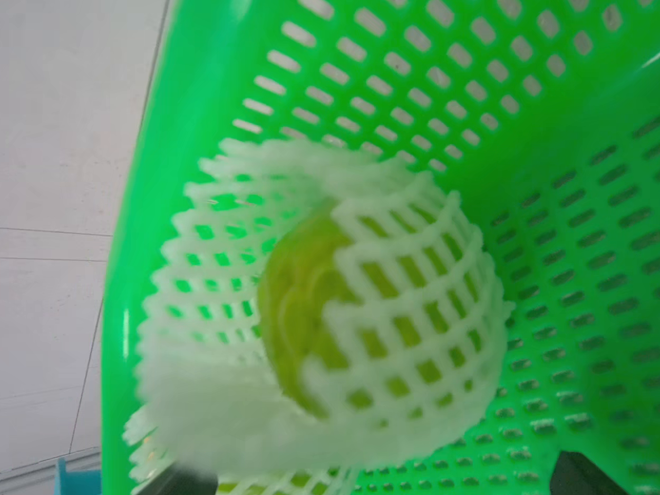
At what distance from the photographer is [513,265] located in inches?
4.65

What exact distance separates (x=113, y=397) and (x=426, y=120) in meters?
0.196

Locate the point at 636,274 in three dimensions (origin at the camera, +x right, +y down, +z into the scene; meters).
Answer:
(0.087, 0.007, 0.088)

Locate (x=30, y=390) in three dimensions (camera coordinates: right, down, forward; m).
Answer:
(-0.377, 0.173, 0.508)

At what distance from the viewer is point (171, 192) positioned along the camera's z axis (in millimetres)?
123

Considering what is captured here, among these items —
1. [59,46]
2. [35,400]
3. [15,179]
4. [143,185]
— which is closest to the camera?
[143,185]

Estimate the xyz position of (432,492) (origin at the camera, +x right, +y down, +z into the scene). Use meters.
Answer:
(0.044, 0.098, 0.143)

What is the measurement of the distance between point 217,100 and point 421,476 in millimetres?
154

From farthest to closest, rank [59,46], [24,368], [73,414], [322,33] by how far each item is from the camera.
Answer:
[73,414] > [24,368] > [59,46] > [322,33]

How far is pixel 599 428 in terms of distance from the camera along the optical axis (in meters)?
0.095

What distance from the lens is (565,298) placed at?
0.343ft

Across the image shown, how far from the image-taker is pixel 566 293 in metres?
0.104

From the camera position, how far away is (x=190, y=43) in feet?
0.288

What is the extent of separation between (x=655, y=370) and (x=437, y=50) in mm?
99

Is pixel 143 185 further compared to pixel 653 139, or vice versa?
pixel 143 185

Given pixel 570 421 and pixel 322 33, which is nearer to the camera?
pixel 322 33

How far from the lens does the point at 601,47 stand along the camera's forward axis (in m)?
0.082

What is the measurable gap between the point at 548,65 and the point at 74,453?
949 millimetres

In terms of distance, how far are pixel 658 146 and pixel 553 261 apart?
40mm

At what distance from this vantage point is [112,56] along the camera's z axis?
0.235 metres

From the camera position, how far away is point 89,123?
0.261 meters

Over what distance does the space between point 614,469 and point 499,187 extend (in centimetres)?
8.9

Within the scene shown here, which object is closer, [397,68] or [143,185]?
[397,68]
